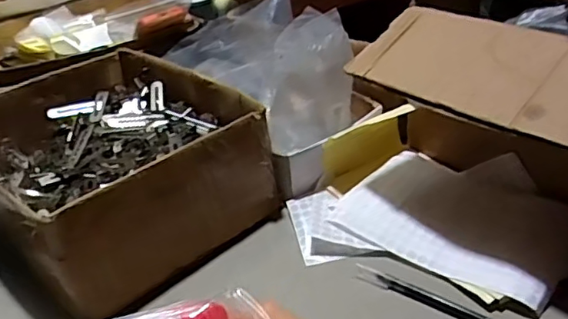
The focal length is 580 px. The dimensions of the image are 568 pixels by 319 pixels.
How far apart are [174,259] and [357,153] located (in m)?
0.25

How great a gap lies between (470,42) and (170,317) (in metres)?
0.38

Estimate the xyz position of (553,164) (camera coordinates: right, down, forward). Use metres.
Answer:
(0.253, 0.005, 0.535)

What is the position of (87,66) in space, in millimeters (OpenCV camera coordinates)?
(-255, -120, 755)

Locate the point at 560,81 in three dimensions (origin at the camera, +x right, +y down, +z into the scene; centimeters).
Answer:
(22.2, -6.2, 46.2)

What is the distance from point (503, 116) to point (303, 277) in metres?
0.24

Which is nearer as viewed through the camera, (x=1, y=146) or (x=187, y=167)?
(x=187, y=167)

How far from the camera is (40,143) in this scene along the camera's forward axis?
2.430 ft

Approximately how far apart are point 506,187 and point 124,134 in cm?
43.0

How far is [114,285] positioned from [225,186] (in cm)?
14.4

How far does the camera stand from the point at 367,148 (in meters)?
0.68

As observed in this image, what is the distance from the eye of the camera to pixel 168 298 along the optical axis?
54.8 centimetres

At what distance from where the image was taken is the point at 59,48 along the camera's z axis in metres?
0.90

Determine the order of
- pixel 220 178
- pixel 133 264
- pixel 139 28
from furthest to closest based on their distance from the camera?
pixel 139 28
pixel 220 178
pixel 133 264

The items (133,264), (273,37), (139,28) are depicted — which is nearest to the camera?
(133,264)

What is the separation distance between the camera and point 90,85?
76.2cm

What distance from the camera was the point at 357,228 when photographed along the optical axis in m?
0.58

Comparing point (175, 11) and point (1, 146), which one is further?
point (175, 11)

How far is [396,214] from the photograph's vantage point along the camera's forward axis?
58.8cm

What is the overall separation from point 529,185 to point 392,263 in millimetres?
163

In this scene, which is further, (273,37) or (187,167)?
(273,37)

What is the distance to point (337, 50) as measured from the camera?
2.052 feet

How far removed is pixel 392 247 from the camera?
1.851 feet
